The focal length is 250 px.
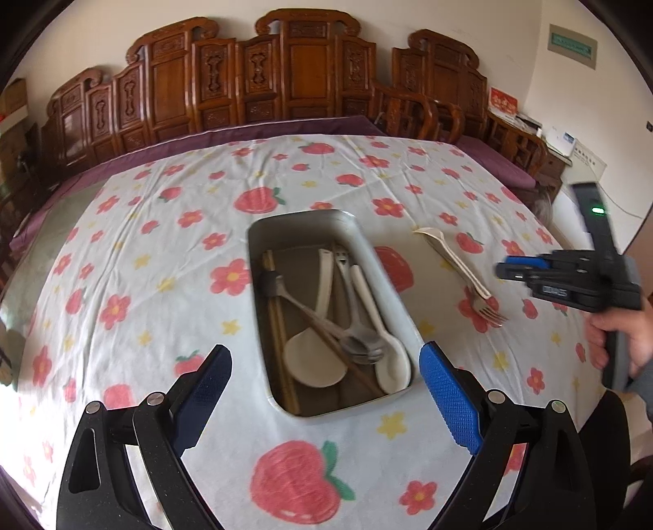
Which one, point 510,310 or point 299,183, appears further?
point 299,183

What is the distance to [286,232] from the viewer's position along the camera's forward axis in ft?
0.949

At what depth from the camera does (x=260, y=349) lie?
0.564ft

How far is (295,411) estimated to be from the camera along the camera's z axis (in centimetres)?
19.0

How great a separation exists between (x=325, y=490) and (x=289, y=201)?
0.379m

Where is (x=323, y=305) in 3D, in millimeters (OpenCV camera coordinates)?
(-2, 27, 239)

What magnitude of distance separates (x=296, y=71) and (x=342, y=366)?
4.217ft

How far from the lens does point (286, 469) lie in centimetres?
15.8

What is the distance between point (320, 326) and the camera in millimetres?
229

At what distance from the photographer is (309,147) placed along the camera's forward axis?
53.4 centimetres

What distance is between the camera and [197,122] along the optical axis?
94.0 cm

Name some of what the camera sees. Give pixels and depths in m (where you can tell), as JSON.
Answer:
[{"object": "metal bin", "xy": [378, 284], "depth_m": 0.243}, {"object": "chopsticks", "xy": [279, 345]}]

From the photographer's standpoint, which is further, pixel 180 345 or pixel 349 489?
pixel 180 345

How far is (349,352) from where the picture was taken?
211mm

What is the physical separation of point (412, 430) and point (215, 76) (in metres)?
1.407

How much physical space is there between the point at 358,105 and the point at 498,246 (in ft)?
3.614

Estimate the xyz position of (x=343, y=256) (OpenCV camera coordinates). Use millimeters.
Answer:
(21, -26, 304)

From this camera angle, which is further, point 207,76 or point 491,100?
point 491,100
